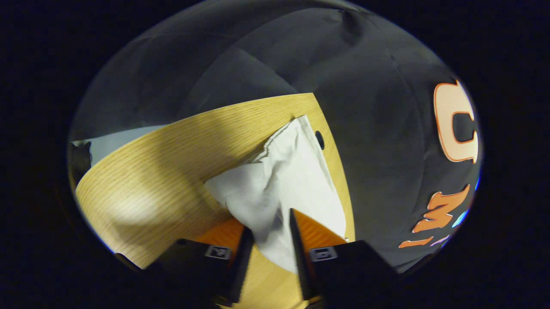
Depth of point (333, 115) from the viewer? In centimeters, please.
41.6 cm
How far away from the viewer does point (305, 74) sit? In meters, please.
0.348 m
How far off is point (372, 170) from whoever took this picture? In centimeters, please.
42.3 cm
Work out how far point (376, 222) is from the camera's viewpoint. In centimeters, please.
51.7 cm
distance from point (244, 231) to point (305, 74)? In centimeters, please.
46.3 cm
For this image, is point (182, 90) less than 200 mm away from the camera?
no
